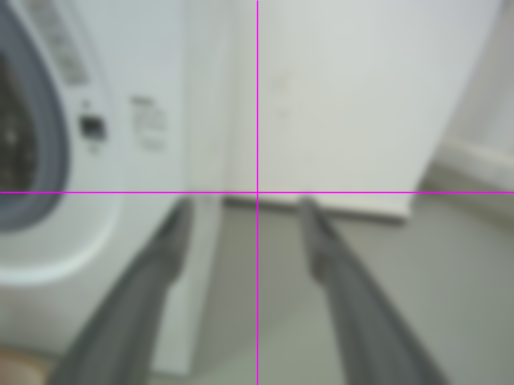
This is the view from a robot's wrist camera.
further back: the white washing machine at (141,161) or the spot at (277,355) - The spot at (277,355).
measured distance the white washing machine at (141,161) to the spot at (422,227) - 42.6 inches.
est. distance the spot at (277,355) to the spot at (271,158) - 22.8 inches.
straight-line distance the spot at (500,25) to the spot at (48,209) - 64.2 inches.
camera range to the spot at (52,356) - 18.4 inches.
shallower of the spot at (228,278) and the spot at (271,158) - The spot at (228,278).
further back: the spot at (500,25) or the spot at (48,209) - The spot at (500,25).
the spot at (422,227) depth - 40.4 inches.
